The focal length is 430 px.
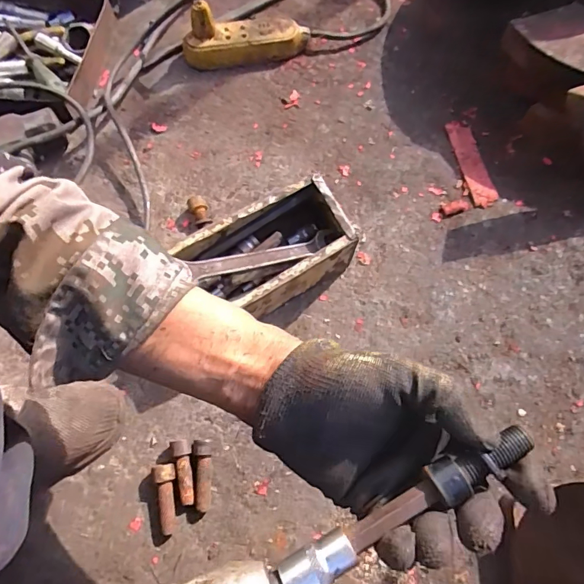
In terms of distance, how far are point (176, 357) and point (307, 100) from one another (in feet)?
1.598

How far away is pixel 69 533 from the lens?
0.443 metres

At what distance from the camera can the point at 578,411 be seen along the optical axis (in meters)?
0.486

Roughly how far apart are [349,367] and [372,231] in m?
0.354

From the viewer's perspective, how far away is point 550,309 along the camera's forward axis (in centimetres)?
52.5

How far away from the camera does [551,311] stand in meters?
0.525

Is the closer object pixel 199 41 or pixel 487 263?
pixel 487 263

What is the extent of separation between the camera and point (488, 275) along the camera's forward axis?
54.4 cm

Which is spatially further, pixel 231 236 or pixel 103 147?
pixel 103 147

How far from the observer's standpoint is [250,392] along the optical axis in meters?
0.274

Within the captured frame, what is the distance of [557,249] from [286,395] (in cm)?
46.4

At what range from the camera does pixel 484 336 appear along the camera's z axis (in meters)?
0.514

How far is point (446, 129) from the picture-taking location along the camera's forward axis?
0.618 metres

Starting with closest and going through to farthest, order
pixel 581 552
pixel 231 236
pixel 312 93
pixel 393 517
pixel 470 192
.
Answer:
pixel 393 517, pixel 581 552, pixel 231 236, pixel 470 192, pixel 312 93

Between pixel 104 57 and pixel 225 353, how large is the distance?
589 mm

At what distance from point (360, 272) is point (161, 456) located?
0.315 meters

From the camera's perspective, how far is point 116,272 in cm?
27.7

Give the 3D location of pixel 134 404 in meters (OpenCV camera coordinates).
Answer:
(-0.178, 0.128, 0.491)

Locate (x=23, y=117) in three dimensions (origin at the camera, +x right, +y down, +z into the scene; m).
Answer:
(-0.353, -0.229, 0.570)

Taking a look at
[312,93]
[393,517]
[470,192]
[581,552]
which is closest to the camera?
[393,517]

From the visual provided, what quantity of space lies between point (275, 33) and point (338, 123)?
17.4cm

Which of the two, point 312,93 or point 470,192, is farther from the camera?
point 312,93

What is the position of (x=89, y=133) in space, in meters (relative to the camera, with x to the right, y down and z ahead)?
(-0.269, -0.211, 0.577)
